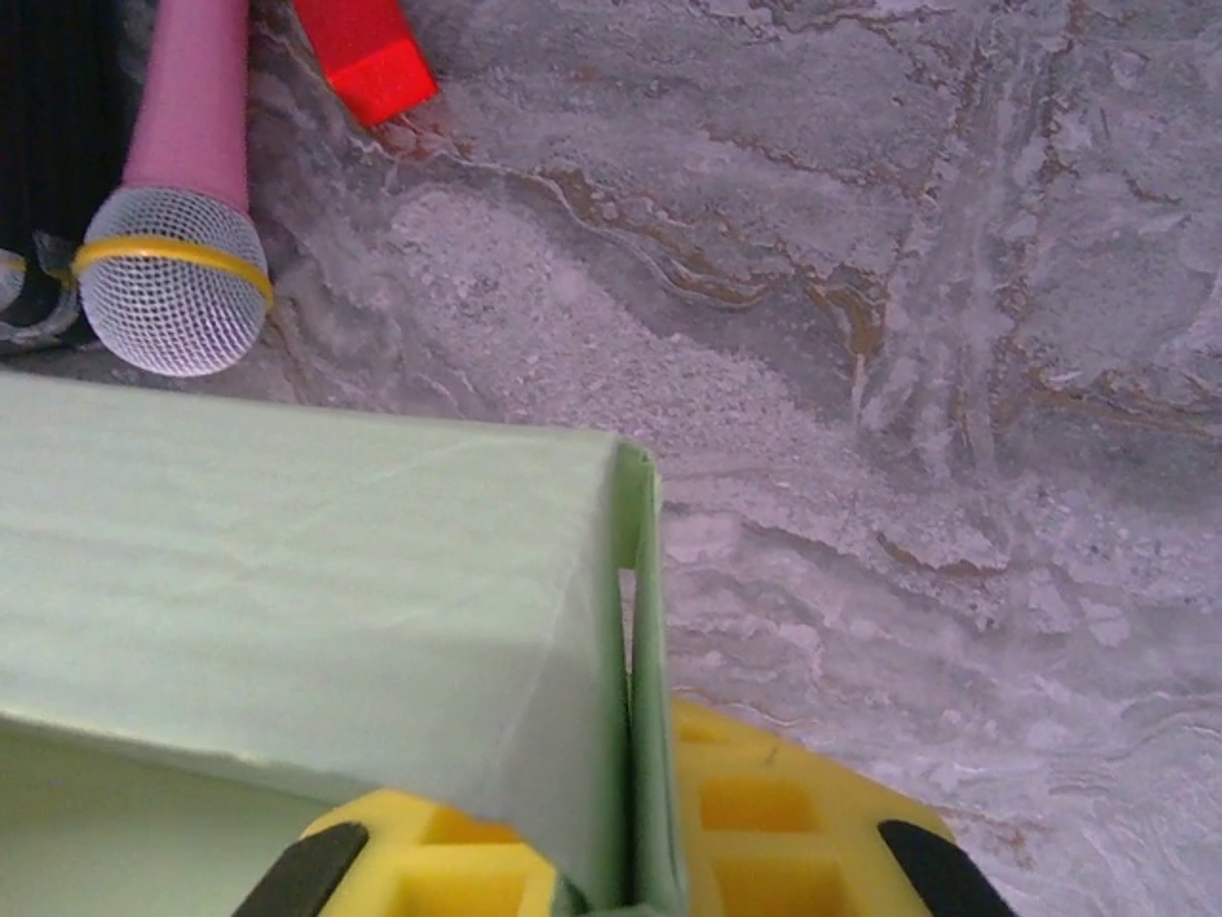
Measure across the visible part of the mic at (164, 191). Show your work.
True span ≈ 11.0 cm
Opposite edges: (153, 39), (178, 377)
Span in the image = √((178 - 153)² + (377 - 39)²) = 339 px
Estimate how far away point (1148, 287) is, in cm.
23.3
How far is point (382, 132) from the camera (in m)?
0.257
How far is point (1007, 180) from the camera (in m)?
0.240
